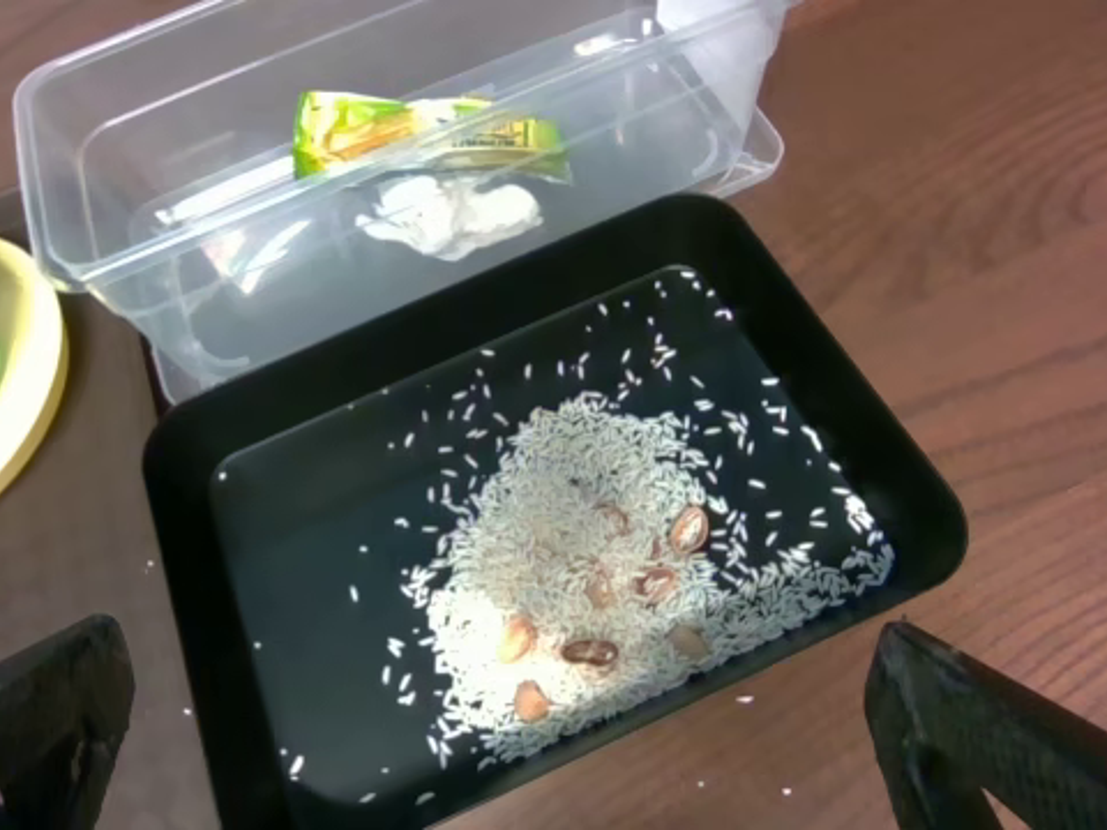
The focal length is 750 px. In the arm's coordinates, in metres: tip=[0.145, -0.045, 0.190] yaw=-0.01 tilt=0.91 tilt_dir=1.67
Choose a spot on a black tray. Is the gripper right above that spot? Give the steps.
Black tray: at (273, 459)
Going straight down, the gripper lands at: (563, 755)
Error right in the picture ≈ -0.124 m
Error up in the picture ≈ 0.120 m
Picture right, in the arm's axes = (cos(yaw), sin(yaw)) = (cos(-0.01), sin(-0.01)) = (1.000, -0.010)
Picture up, in the arm's axes = (-sin(yaw), cos(yaw)) = (0.010, 1.000)
Move = error right × picture right + error up × picture up = -0.124 × (1.000, -0.010) + 0.120 × (0.010, 1.000) = (-0.123, 0.121) m
Goal = tip + move = (0.145, -0.045) + (-0.123, 0.121) = (0.022, 0.076) m
Distance to move = √((-0.123)² + 0.121²) = 0.173 m
Lined up (within 0.02 m)? 0.173 ≥ 0.02, so no
